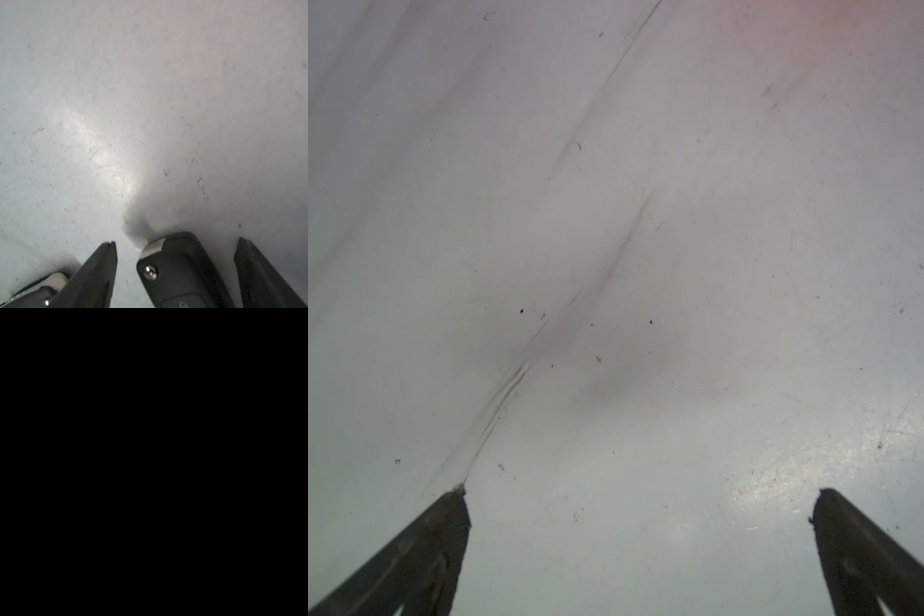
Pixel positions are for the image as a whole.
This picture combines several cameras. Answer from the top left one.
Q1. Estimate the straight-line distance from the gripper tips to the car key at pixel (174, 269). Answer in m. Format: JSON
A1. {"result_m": 0.007}

